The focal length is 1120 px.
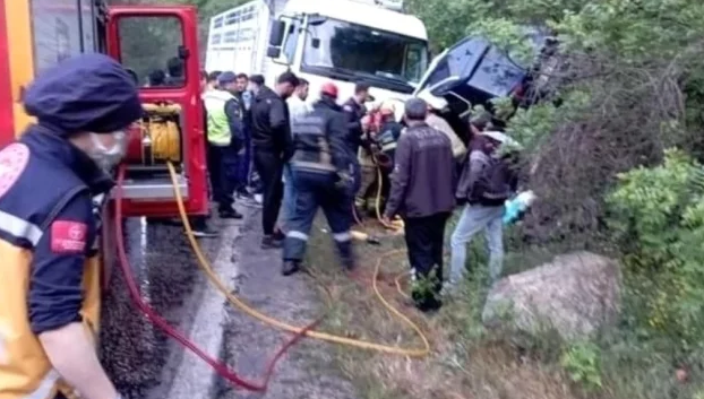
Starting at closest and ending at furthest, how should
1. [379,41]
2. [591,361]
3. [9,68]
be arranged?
[9,68], [591,361], [379,41]

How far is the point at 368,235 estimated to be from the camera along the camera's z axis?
1143 centimetres

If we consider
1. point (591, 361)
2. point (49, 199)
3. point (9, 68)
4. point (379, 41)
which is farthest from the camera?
point (379, 41)

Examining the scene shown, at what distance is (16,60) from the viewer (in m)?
4.51

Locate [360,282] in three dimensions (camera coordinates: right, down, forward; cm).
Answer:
(7, 66, 890)

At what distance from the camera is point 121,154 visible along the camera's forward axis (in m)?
3.01

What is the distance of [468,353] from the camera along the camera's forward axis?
6615 mm

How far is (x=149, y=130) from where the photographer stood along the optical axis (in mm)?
8942

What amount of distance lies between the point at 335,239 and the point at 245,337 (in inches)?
88.9

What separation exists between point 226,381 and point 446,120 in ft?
17.5

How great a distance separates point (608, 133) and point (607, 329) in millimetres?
1468

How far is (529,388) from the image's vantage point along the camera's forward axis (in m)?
5.87

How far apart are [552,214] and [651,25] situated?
1448 millimetres

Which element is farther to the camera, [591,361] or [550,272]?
[550,272]

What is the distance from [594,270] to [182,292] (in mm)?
3311

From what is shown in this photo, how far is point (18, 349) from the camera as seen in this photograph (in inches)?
106

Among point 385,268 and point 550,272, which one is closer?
point 550,272

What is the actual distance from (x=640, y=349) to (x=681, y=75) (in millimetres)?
1937

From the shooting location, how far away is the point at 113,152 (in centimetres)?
292

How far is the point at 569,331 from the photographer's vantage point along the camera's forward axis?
21.8ft

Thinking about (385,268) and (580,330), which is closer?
(580,330)

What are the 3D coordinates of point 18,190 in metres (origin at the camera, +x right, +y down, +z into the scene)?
(-0.80, -0.02, 2.70)

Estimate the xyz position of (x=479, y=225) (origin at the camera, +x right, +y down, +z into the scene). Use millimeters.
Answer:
(955, 195, 8418)
